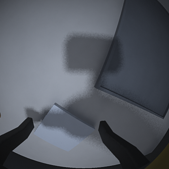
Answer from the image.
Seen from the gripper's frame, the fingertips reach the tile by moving 0.5 centimetres left, 1.5 centimetres down and 1.2 centimetres forward.
